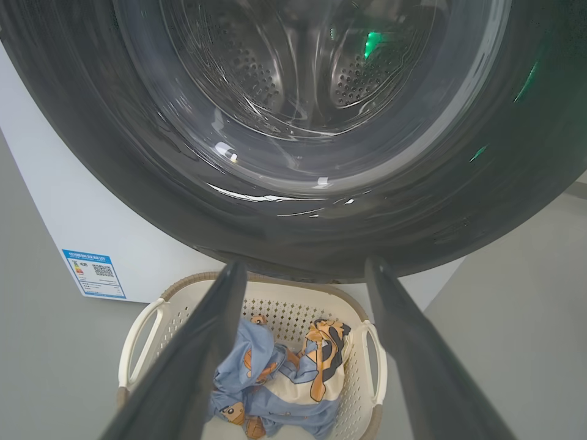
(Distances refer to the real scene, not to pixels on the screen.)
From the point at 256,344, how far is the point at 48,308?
35.9cm

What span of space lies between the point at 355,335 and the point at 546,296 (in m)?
0.59

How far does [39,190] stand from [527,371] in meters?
0.82

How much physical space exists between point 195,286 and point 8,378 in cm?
27.7

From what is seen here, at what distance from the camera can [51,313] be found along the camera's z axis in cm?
49.4

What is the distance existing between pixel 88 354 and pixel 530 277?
947 millimetres

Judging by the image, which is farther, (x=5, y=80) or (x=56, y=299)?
(x=56, y=299)

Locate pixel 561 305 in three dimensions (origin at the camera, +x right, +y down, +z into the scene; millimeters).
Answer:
(639, 206, 672)

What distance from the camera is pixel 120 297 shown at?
1.651 ft

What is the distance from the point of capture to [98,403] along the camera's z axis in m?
0.41

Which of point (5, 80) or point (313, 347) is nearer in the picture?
point (5, 80)

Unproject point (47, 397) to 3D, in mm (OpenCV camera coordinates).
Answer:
(-325, 236, 410)

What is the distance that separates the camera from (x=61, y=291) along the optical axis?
52.4 cm

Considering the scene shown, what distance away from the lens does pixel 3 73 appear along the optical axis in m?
0.27

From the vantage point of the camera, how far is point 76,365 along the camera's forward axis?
445 millimetres

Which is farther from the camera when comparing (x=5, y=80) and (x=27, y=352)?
(x=27, y=352)

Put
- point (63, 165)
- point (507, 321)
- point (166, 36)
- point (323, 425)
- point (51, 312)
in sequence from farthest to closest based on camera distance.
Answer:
1. point (507, 321)
2. point (51, 312)
3. point (323, 425)
4. point (63, 165)
5. point (166, 36)

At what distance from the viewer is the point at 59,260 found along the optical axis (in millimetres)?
565

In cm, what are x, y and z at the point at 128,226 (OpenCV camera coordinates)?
(-20.8, 0.8, 39.3)

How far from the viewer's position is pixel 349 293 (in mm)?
475

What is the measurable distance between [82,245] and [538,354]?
32.21 inches

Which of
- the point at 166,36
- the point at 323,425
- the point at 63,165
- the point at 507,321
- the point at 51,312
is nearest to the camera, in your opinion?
the point at 166,36

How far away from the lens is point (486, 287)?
0.68 meters
